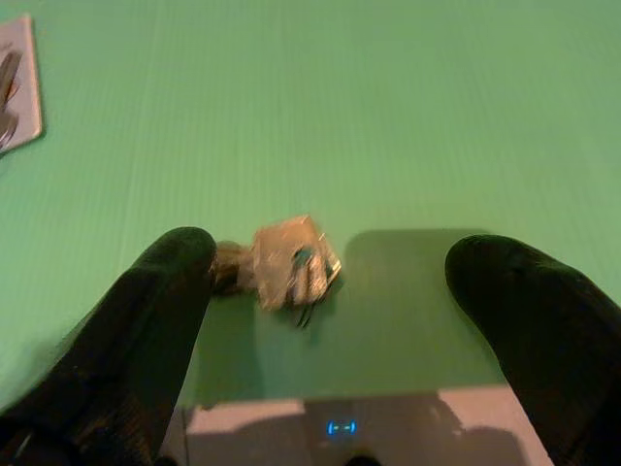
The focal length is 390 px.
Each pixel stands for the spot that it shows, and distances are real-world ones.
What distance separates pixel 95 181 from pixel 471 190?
0.399 feet

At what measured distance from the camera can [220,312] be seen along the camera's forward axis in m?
0.11

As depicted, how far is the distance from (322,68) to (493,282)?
0.311 feet

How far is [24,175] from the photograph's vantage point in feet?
0.45

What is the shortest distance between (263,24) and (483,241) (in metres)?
0.12

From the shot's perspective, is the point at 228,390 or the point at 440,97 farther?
the point at 440,97

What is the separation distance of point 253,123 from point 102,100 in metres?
0.06

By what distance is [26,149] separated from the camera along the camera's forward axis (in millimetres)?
142

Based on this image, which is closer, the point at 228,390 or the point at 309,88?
the point at 228,390

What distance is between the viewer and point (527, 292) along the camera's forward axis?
75 millimetres

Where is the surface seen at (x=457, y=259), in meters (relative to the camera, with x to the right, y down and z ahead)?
(0.038, 0.008, 0.100)

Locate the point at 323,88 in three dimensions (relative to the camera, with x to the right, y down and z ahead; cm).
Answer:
(0.5, -4.8, 13.6)

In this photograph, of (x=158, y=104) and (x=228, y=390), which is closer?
(x=228, y=390)

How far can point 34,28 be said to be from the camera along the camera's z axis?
17.3 centimetres

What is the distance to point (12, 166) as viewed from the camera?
139mm

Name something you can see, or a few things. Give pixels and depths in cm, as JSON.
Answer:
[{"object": "keys", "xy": [287, 261], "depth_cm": 10.6}]

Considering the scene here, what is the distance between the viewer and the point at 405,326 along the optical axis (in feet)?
0.34

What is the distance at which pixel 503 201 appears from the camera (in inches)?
4.52
